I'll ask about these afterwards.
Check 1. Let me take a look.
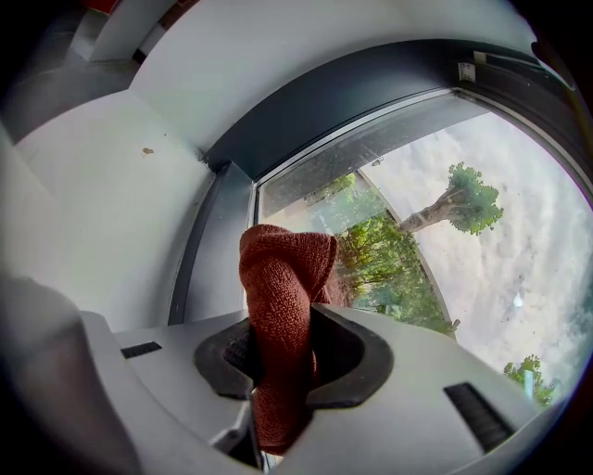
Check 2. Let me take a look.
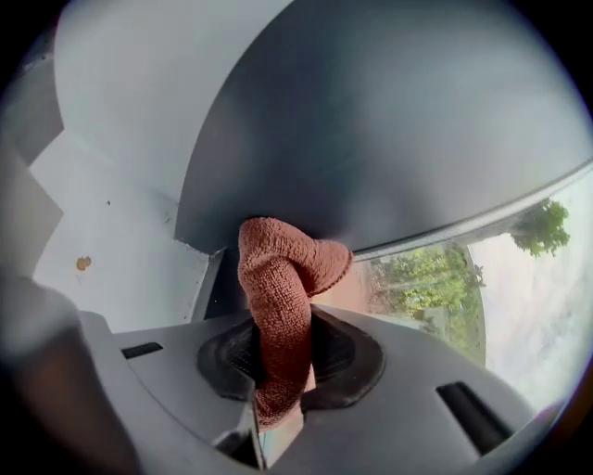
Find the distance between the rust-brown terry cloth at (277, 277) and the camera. 3.2 inches
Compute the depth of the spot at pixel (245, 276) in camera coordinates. 3.3 inches
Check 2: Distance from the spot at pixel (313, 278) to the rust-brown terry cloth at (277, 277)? 1.2 inches
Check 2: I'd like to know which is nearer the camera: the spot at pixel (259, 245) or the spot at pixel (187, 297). the spot at pixel (259, 245)
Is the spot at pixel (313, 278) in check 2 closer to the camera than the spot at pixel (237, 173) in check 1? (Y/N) Y
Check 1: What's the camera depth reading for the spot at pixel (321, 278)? 3.7 inches
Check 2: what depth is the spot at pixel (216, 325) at 2.6 inches
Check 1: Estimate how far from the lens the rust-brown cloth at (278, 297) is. 3.0 inches
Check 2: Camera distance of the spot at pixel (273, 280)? 3.1 inches
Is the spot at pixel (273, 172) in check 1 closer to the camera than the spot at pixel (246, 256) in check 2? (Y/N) N
